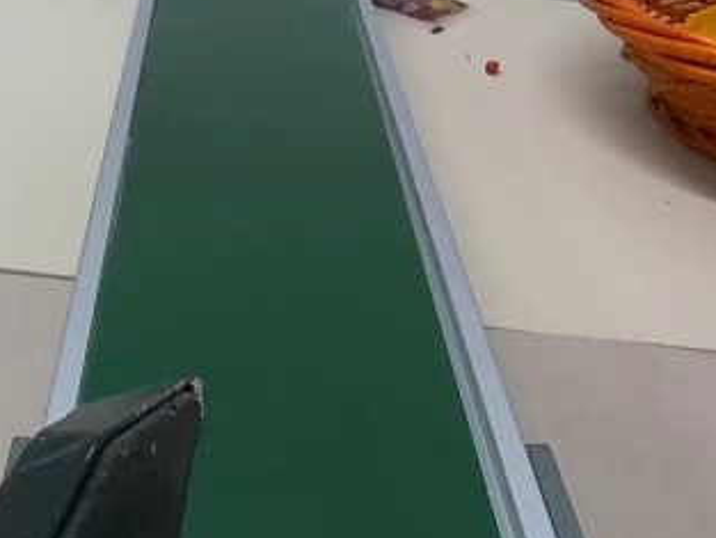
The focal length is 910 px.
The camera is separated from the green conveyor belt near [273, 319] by 205 mm.
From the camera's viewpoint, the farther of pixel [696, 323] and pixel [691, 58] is pixel [691, 58].
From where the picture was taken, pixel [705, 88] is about 384 mm away.
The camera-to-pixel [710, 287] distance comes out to 342 mm.
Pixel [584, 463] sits 256 mm from the camera.
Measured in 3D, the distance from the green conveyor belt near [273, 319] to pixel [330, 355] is 18 mm.
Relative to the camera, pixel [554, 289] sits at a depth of 335 mm.
